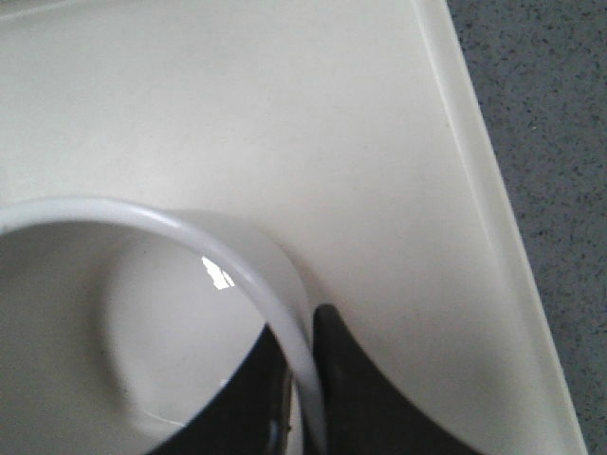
d(the surface at <293, 408>, the surface at <64, 119>)	17.4 cm
the surface at <581, 35> distance from lens	22.7 cm
the surface at <293, 408> distance from lens	7.3 cm
foreground pick, the surface at <64, 119> vs the surface at <100, 341>	the surface at <100, 341>
straight-line distance the surface at <493, 29> to the surface at <576, 438>	18.8 cm
d(the surface at <100, 341>, the surface at <384, 217>)	12.5 cm
the surface at <493, 29> camera depth	22.2 cm
